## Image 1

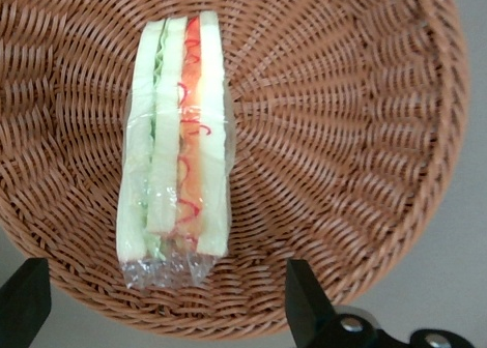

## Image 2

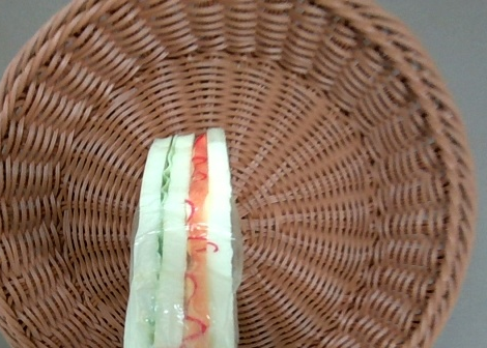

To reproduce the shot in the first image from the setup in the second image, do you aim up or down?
down

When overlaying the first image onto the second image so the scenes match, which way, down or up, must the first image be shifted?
down

